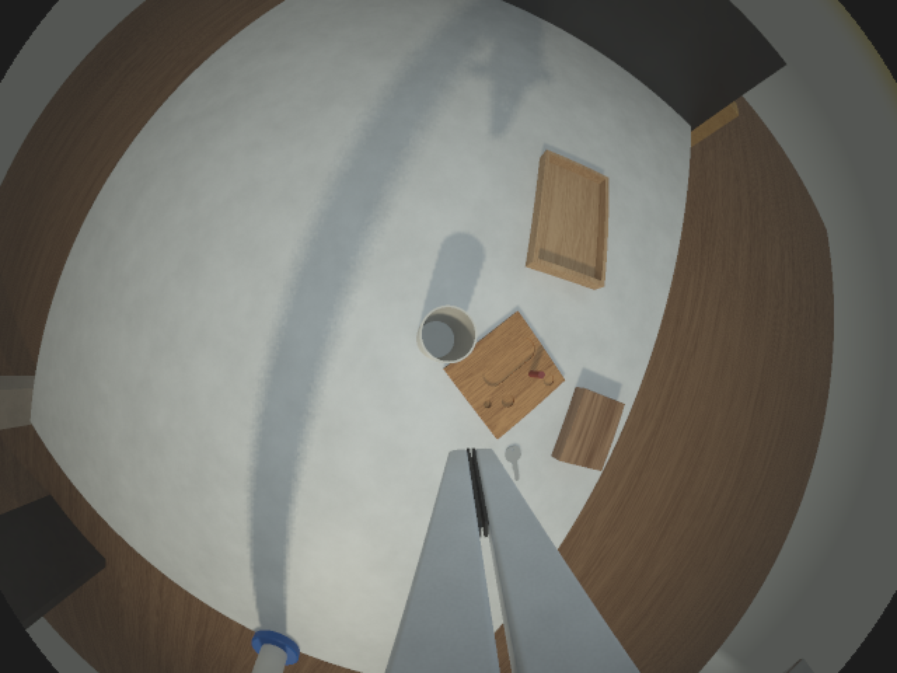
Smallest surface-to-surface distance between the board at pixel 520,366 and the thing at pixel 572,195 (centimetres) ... 6.7
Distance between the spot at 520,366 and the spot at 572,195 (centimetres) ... 28.8
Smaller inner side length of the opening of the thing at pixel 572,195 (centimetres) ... 10.7
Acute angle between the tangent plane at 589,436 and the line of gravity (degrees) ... 90
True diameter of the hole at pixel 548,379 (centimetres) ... 1.7
